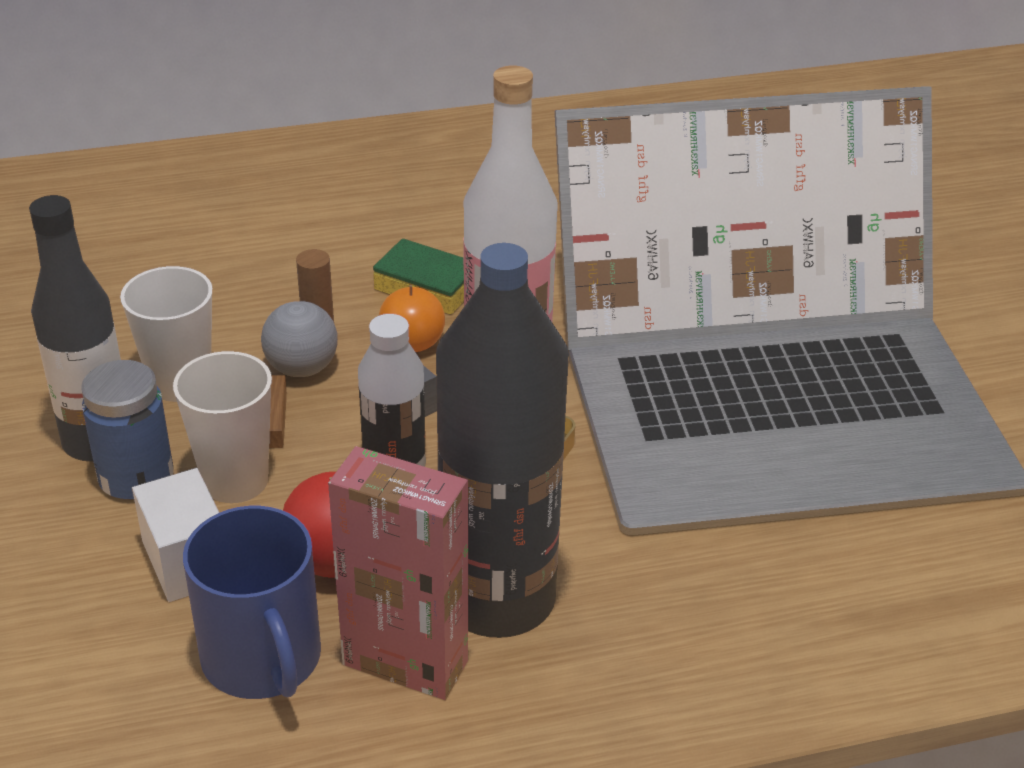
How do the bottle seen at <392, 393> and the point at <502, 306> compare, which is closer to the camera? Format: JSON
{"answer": "point at <502, 306>"}
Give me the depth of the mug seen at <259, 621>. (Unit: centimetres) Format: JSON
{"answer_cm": 103}
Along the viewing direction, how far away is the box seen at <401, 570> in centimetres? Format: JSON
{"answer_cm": 101}
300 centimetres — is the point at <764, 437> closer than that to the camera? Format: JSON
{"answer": true}
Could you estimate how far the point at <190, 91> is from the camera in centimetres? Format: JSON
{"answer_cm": 318}
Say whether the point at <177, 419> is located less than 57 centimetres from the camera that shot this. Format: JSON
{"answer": false}
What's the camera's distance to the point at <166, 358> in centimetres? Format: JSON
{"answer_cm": 129}
